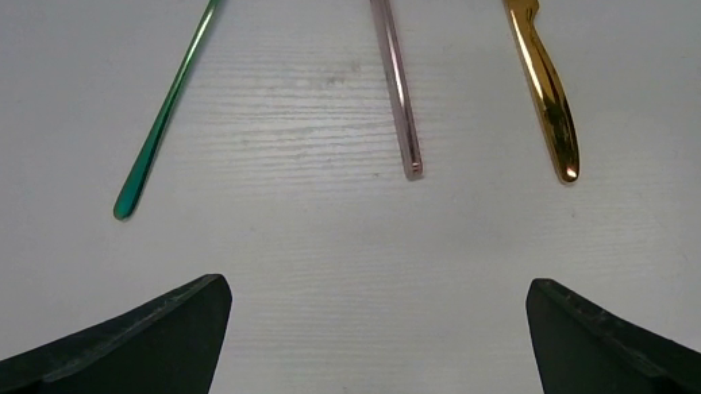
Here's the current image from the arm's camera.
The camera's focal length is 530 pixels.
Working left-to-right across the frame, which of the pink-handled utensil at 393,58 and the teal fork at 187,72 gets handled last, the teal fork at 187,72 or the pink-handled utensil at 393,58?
The pink-handled utensil.
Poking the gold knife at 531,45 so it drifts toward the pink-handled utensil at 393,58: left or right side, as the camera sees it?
Right.
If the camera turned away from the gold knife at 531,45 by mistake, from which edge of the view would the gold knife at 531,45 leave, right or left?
Right.
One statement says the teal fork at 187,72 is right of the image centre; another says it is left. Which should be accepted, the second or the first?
The second.
